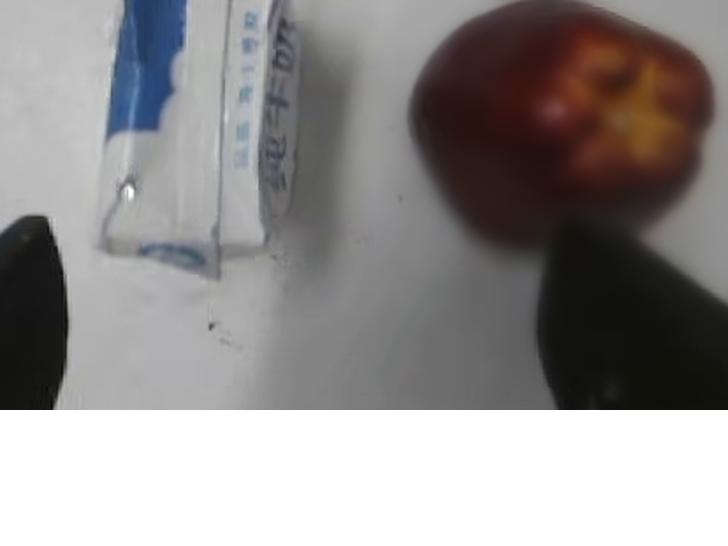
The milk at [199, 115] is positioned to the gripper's left.
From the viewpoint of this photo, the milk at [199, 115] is six inches away.
